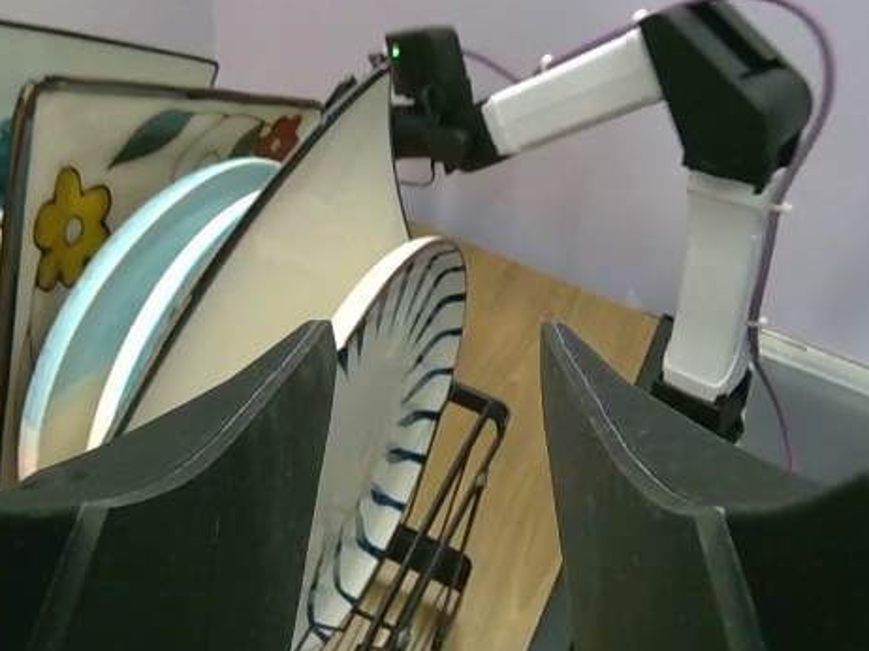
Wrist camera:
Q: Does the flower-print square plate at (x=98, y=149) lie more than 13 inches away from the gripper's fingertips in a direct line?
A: no
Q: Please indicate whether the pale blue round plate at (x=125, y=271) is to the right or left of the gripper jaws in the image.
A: left
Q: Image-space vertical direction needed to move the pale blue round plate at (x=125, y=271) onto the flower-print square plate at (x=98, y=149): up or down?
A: up
